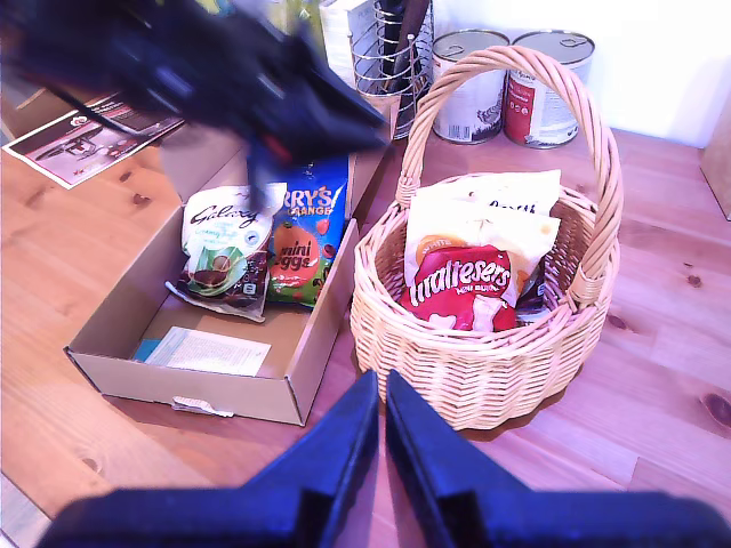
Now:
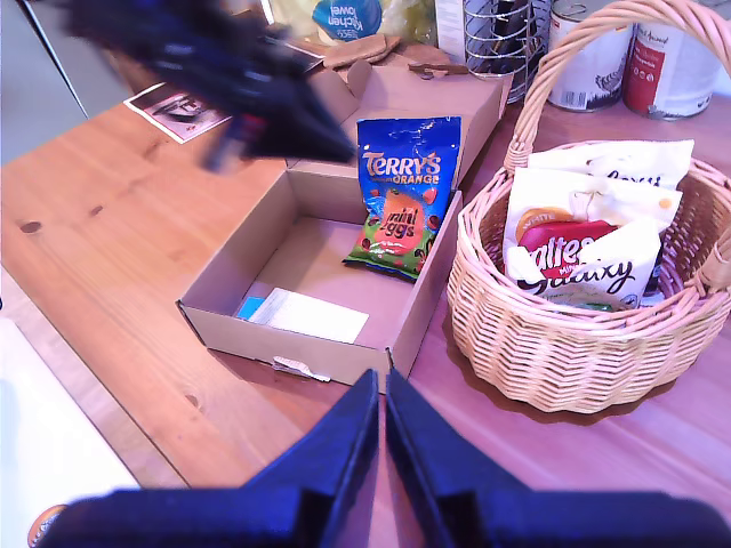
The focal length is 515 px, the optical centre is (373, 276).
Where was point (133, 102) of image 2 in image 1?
[12, 147]
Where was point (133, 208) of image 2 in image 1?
[16, 260]
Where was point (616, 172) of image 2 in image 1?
[496, 202]
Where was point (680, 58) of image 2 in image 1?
[547, 94]
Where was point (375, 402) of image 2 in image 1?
on the gripper
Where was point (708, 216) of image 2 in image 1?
[580, 236]
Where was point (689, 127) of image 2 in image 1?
[562, 154]
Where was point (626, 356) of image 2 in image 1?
[513, 372]
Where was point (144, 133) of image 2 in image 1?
[27, 179]
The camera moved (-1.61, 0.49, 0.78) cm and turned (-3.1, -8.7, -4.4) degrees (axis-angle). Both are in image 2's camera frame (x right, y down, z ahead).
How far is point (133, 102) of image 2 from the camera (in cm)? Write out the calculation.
Match in image 1: (12, 147)
Lens distortion: small
Without the rotation = (12, 147) rotated by (3.1, 8.7, 4.4) degrees = (124, 107)
Disparity in x = 124 - 133 = -9 px, too small to triangulate
Estimated depth ≈ 87.8 cm
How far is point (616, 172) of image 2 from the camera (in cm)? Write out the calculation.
Match in image 1: (496, 202)
Lens distortion: small
Without the rotation = (496, 202) rotated by (3.1, 8.7, 4.4) degrees = (591, 182)
Disparity in x = 591 - 616 = -25 px
Pixels from centre = 591 - 373 = 218 px
Depth = (focal length × move right - pixels from centre × move ahead) / disparity = (515 × (-1.61) - 218 × 0.78) / (-25) = (-829.15 - 170.04) / (-25) = -999.19 / (-25) = 40.0 cm
